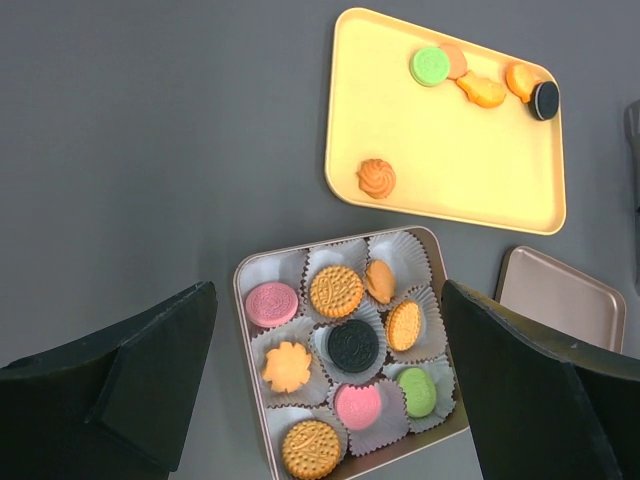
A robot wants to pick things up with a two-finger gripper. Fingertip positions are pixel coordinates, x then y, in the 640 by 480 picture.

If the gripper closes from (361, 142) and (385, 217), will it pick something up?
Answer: No

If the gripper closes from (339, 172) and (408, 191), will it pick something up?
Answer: Yes

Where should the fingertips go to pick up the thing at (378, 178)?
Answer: [[352, 172], [397, 185]]

